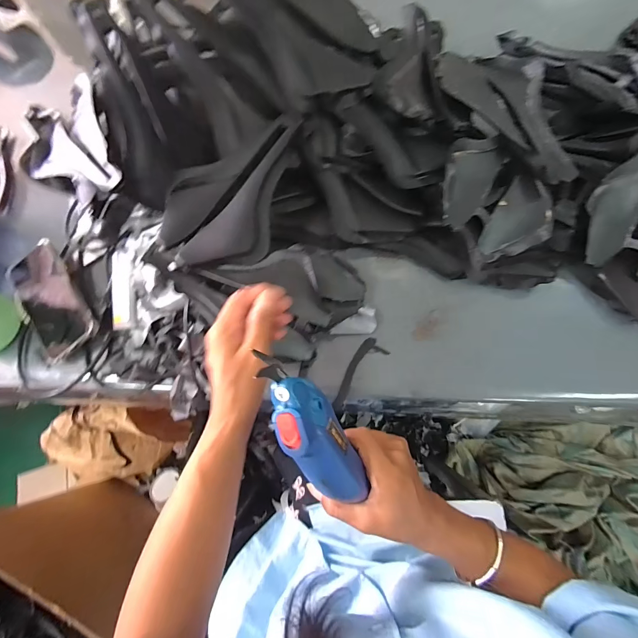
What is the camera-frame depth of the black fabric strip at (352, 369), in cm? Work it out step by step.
Edges: (381, 347), (332, 407)
Real size parallel to the image plane ≈ 9.8 cm
Size in pixels = √((381 − 332)² + (407 − 347)²) = 77 px
Focal length ≈ 320 px
Distance = focal length × real size ÷ size in pixels = 320 × 9.8 ÷ 77 = 40.7 cm
